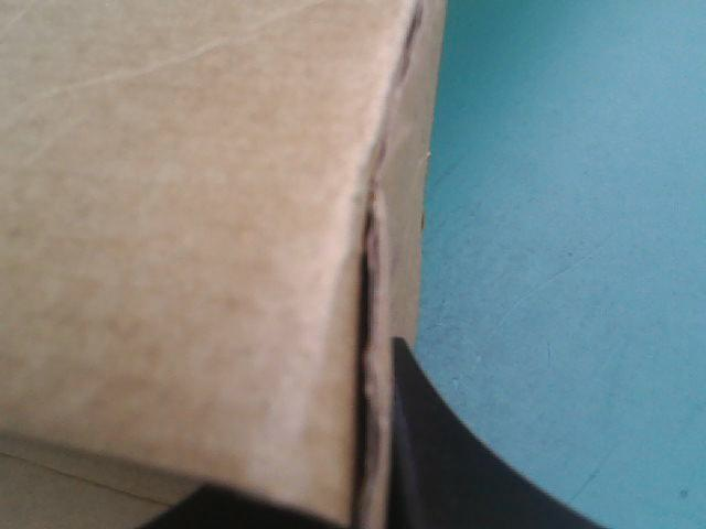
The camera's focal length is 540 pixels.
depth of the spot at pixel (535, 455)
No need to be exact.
I'd say 24 cm.
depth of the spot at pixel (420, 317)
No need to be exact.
I'd say 27 cm.
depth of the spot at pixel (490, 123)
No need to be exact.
I'd say 32 cm.
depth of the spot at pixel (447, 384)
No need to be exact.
I'd say 25 cm.
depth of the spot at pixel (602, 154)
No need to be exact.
I'd say 31 cm.
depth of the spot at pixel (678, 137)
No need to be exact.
I'd say 31 cm.
